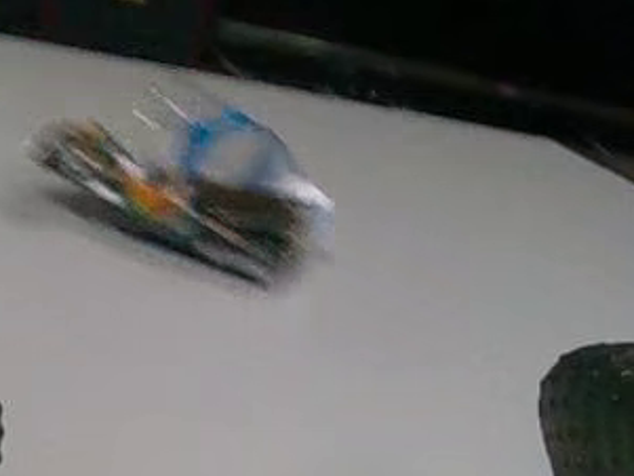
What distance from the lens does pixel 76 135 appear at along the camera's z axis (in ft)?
1.345

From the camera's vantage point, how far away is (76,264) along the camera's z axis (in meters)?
0.383

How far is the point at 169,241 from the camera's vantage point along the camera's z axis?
435 mm

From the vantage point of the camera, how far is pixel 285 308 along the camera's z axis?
39.8cm

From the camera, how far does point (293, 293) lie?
416 mm

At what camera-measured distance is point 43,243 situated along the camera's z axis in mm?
396

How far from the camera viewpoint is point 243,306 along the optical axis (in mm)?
389

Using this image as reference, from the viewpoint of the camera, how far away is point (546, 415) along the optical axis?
0.350ft
